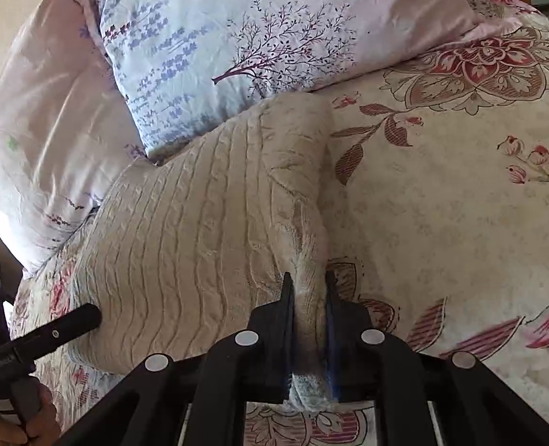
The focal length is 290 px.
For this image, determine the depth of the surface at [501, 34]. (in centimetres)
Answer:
about 17.3 cm
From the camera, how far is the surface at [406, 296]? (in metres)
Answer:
about 0.122 m
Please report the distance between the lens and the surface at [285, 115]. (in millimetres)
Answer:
about 194 mm
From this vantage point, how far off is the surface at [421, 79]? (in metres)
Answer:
about 0.202 m
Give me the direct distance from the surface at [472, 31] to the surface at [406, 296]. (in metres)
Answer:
about 0.262 m
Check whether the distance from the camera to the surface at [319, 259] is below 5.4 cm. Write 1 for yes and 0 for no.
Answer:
0
